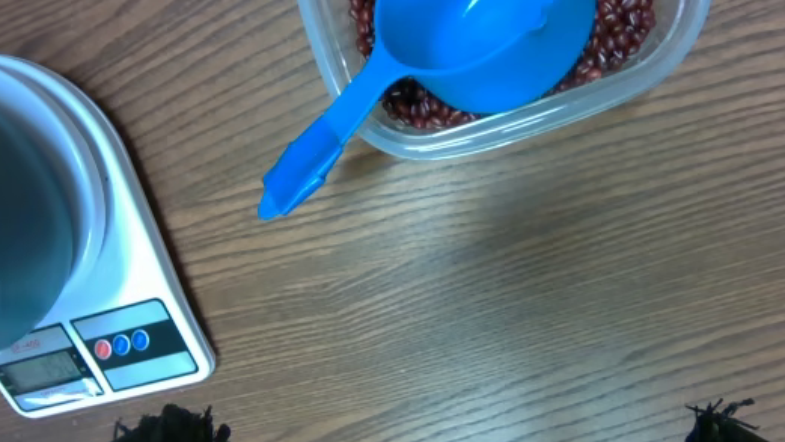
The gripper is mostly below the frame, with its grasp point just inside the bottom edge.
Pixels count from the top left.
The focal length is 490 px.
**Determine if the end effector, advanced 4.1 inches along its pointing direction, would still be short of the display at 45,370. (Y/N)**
Y

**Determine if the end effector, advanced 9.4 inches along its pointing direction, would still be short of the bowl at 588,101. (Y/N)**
N

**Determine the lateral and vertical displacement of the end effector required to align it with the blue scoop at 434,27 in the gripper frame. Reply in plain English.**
Aligning the claw with the blue scoop at 434,27 in gripper coordinates takes 0.3 inches to the left and 3.0 inches up.

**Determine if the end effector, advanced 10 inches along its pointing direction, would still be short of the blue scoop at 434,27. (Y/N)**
N

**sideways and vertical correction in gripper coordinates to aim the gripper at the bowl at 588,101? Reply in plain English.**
The alignment correction needed for the bowl at 588,101 in the tool frame is 2.2 inches to the right and 1.9 inches up.

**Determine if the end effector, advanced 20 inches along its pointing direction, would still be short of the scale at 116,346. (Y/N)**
N

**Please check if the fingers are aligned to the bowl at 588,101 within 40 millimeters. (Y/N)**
N

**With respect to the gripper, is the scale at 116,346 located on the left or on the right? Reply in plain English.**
Relative to my fingers, the scale at 116,346 is on my left.

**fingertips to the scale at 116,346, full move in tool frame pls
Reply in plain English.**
The fingertips will meet the scale at 116,346 after a gripper-frame move of 8.5 inches to the left, 4.2 inches down and 7.3 inches forward.

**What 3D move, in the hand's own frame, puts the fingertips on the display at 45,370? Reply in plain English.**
In the end effector's own frame, reaching the display at 45,370 takes a move of 10.7 inches to the left, 5.1 inches down and 7.4 inches forward.

